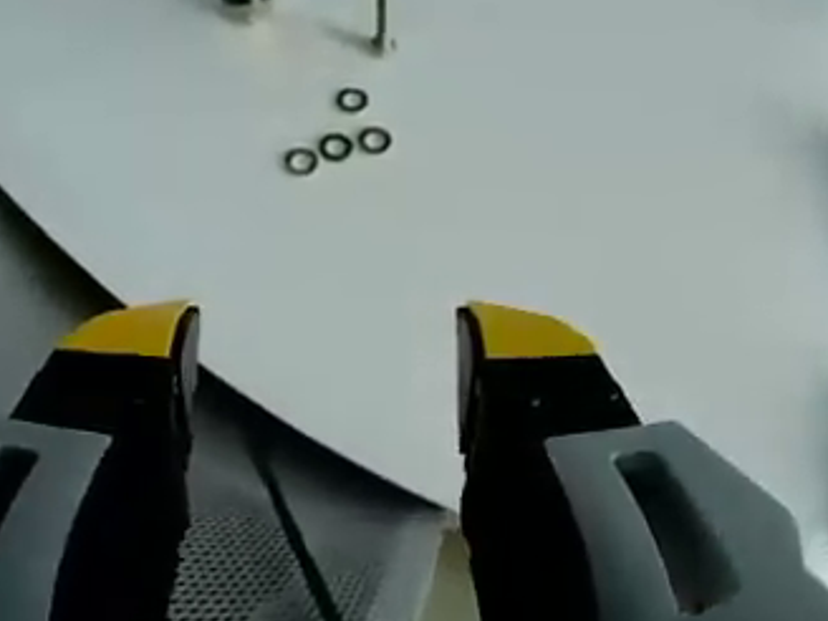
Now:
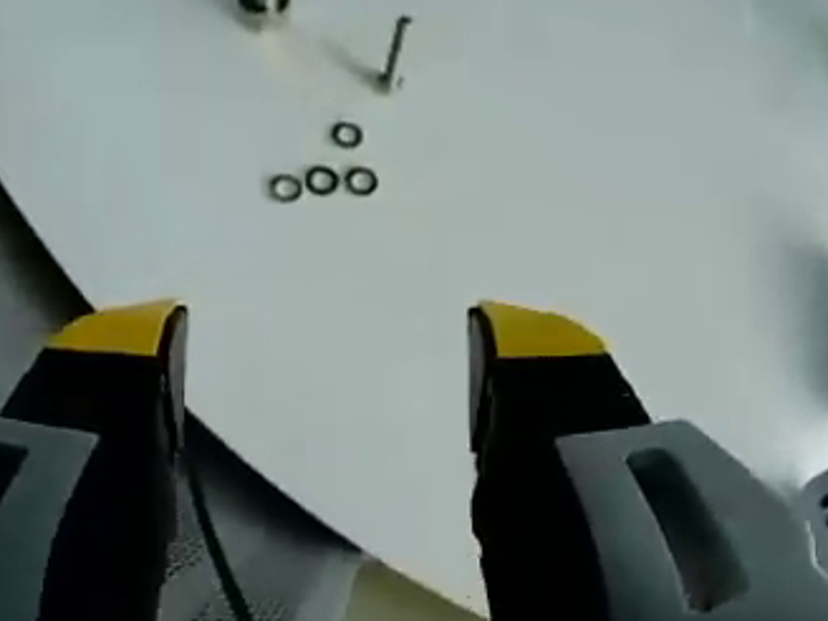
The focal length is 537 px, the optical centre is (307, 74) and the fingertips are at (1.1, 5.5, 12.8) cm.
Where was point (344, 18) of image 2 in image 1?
out of view
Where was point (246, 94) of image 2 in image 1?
[245, 82]
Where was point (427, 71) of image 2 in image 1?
[420, 32]
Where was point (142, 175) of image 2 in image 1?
[156, 176]
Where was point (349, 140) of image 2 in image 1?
[354, 104]
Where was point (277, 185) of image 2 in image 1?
[291, 159]
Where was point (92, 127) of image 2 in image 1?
[101, 143]
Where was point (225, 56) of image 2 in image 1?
[217, 54]
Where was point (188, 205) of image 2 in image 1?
[205, 196]
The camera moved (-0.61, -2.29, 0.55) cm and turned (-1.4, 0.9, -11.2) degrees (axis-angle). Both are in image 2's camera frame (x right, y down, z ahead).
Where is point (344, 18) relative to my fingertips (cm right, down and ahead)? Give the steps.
Match in image 1: out of view, so can't triangulate
Depth ≈ 37.7 cm
Right of the camera = (x − centre x) × depth ÷ focal length = (344 − 307) × 37.7 ÷ 537 = 2.6 cm
Down from the camera = (y − centre y) × depth ÷ focal length = (18 − 74) × 37.7 ÷ 537 = -3.9 cm
From the fingertips = (right, down, depth) − fingertips = (2.6, -3.9, 37.7) − (1.1, 5.5, 12.8) = (1.5, -9.4, 24.9) cm
If I closed now, would that point be between the fingertips? no
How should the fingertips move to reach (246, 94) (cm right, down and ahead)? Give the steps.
Match in image 1: (245, 82)
Lens distortion: small
Corrected for the turn = (245, 82) rotated by (1.4, -0.9, 11.2) degrees = (237, 56)
Disparity in y = 56 − 94 = -38 px
Pixels from centre = 56 − 74 = -18 px
Depth = (focal length × move down − pixels from centre × move ahead) ÷ disparity = (537 × (-2.29) − (-18) × 0.55) ÷ (-38) = (-1229.73 − (-9.9)) ÷ (-38) = -1219.83 ÷ (-38) = 32.1 cm
Right of the camera = (x − centre x) × depth ÷ focal length = (246 − 307) × 32.1 ÷ 537 = -3.6 cm
Down from the camera = (y − centre y) × depth ÷ focal length = (94 − 74) × 32.1 ÷ 537 = 1.2 cm
From the fingertips = (right, down, depth) − fingertips = (-3.6, 1.2, 32.1) − (1.1, 5.5, 12.8) = (-4.7, -4.3, 19.3) cm
If I closed now, would that point be between the fingertips? no
